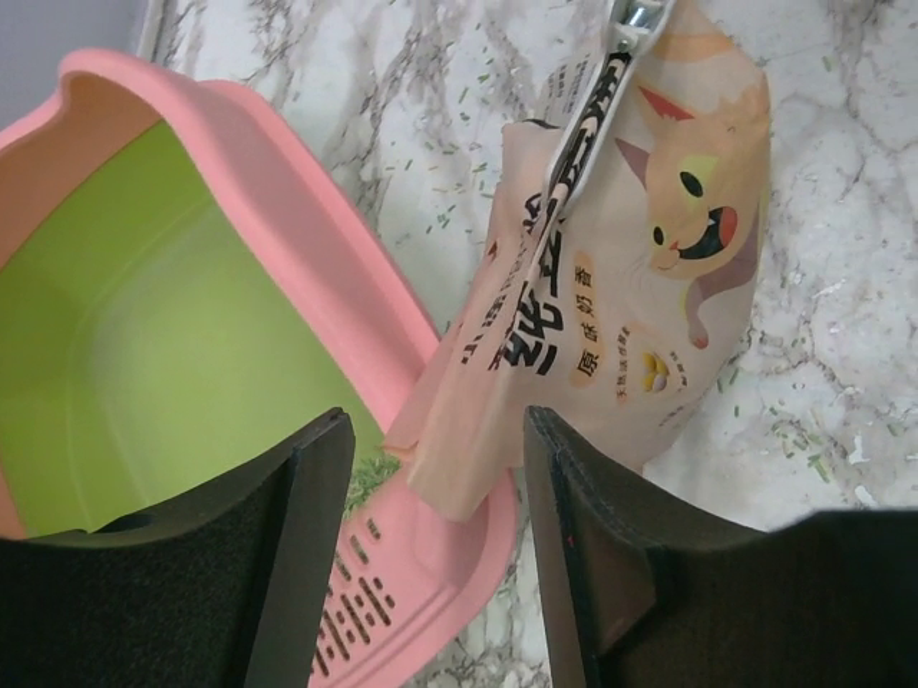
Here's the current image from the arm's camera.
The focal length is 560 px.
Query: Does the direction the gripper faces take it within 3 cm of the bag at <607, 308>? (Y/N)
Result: N
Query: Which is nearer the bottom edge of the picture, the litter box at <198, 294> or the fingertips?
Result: the fingertips
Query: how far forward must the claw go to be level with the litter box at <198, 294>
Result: around 8.6 in
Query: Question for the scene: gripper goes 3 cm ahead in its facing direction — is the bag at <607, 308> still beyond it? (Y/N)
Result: Y
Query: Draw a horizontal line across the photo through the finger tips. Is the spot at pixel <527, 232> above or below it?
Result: above
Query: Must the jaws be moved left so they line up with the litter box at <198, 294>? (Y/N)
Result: Y
